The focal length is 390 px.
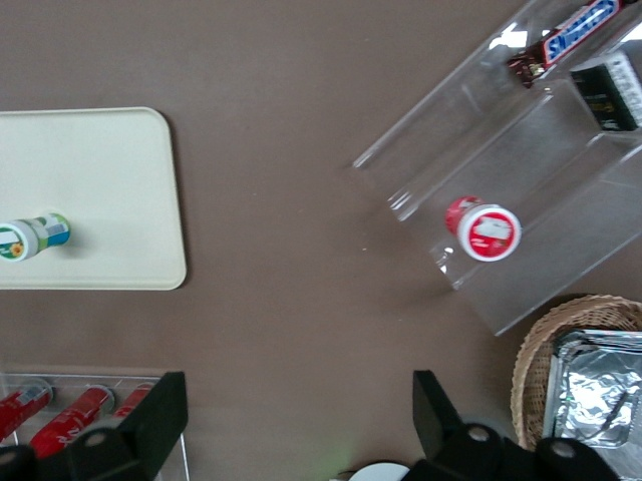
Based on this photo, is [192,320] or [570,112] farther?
[192,320]

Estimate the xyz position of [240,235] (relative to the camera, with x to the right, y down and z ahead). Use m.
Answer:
(-0.126, -0.007, 0.570)

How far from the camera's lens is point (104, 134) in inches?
21.35

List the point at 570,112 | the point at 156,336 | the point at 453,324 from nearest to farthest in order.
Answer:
1. the point at 570,112
2. the point at 453,324
3. the point at 156,336

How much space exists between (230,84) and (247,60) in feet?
0.13

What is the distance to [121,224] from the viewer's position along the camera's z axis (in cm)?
57.6

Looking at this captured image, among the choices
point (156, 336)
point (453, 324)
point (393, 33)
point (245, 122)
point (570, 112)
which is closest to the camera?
point (570, 112)

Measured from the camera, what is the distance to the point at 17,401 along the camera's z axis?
0.60 meters

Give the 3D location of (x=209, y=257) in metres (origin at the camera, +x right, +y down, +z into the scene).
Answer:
(-0.176, 0.024, 0.582)

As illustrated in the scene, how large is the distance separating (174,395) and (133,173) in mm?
507

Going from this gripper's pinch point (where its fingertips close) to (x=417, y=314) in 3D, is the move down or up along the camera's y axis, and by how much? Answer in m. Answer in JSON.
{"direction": "down", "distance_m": 0.057}

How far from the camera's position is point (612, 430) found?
0.55 metres

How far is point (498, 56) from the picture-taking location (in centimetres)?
48.3

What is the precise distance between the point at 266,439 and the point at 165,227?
15.65 inches

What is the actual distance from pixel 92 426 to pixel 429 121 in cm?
67.2

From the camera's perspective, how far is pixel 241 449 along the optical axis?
2.205ft

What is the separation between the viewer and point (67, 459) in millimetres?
91

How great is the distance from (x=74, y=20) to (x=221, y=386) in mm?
574

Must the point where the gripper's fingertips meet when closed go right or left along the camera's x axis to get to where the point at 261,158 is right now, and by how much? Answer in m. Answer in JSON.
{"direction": "left", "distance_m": 0.080}

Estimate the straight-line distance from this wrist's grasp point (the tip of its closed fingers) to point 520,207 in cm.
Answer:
37.4

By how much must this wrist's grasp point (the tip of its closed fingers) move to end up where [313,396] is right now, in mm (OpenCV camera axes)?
(-10, 202, 479)

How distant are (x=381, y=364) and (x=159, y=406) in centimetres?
53.3

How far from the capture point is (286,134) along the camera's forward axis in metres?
0.53

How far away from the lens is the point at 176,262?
58.3 cm

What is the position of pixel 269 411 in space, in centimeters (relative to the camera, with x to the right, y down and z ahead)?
(-9.5, 28.7, 64.8)

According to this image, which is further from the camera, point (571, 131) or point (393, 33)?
point (393, 33)

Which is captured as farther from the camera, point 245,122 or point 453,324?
point 453,324
